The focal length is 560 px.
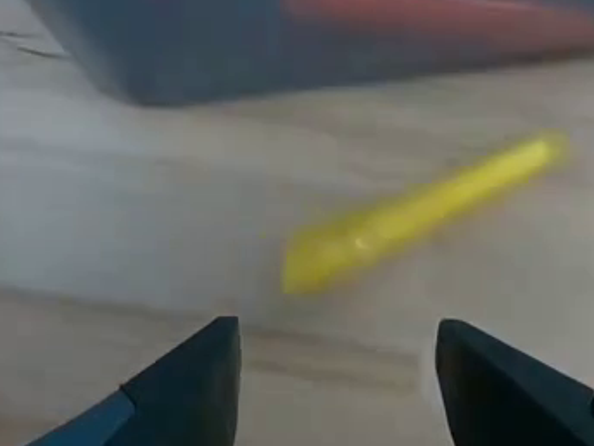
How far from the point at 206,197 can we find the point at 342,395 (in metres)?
0.063

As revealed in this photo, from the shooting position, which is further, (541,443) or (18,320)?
(18,320)

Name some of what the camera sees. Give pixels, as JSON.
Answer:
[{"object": "grey bin wall", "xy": [346, 30]}]

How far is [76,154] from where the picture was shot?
0.149 m

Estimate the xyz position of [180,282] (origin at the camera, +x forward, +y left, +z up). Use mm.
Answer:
(145, 30, -16)

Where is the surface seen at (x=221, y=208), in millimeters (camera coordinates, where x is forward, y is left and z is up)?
(150, 20, 4)

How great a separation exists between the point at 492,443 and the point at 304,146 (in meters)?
0.096

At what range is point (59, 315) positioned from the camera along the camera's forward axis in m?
0.140

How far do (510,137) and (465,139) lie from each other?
0.014 m

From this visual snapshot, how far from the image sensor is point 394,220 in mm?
151

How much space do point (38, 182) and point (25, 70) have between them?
0.104 feet

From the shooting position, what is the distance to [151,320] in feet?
0.467

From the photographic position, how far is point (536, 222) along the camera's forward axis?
159mm

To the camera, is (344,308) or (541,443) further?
(344,308)

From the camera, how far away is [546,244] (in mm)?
158

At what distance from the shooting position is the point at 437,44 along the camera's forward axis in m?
0.141

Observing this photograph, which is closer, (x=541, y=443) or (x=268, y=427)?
(x=541, y=443)

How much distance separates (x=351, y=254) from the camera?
148 mm
